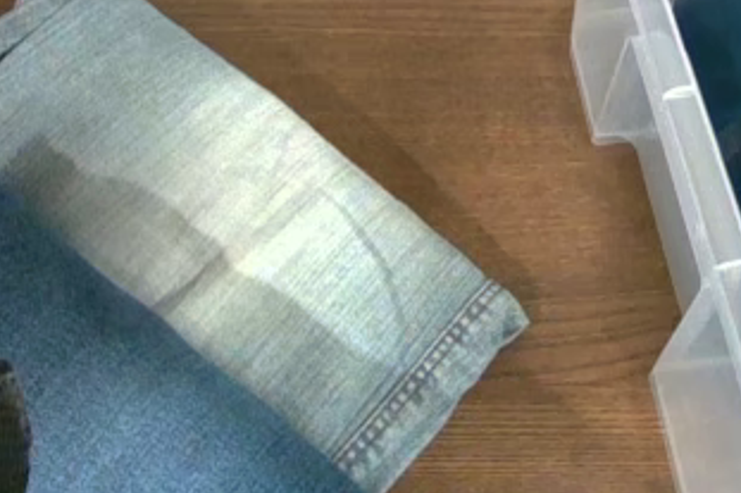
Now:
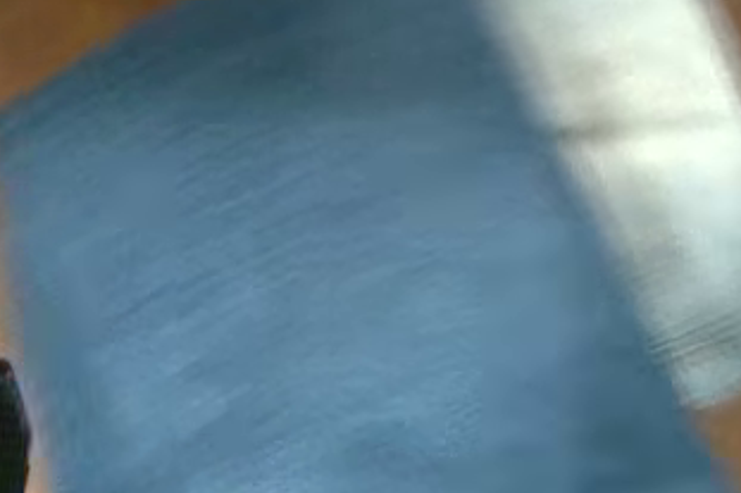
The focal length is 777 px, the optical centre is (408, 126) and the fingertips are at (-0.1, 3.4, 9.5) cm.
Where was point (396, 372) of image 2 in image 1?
out of view
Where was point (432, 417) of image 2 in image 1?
out of view
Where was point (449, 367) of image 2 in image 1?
out of view
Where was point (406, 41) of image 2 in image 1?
out of view
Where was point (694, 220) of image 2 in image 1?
[326, 300]
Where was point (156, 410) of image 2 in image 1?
out of view
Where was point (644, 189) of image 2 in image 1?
[269, 299]
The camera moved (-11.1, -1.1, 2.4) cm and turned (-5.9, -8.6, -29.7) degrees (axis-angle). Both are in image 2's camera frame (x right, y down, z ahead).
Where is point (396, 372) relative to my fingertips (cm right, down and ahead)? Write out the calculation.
In image 1: out of view, so can't triangulate
Depth ≈ 21.5 cm
Right of the camera = (x − centre x) × depth ÷ focal length = (396 − 408) × 21.5 ÷ 777 = -0.3 cm
Down from the camera = (y − centre y) × depth ÷ focal length = (372 − 126) × 21.5 ÷ 777 = 6.8 cm
From the fingertips = (right, down, depth) − fingertips = (-0.3, 6.8, 21.5) − (-0.1, 3.4, 9.5) = (-0.2, 3.4, 12.0) cm
Would the fingertips close on that exact spot? no
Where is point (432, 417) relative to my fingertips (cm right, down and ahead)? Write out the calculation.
In image 1: out of view, so can't triangulate
Depth ≈ 21.2 cm
Right of the camera = (x − centre x) × depth ÷ focal length = (432 − 408) × 21.2 ÷ 777 = 0.7 cm
Down from the camera = (y − centre y) × depth ÷ focal length = (417 − 126) × 21.2 ÷ 777 = 7.9 cm
From the fingertips = (right, down, depth) − fingertips = (0.7, 7.9, 21.2) − (-0.1, 3.4, 9.5) = (0.8, 4.5, 11.7) cm
Would the fingertips close on that exact spot? no
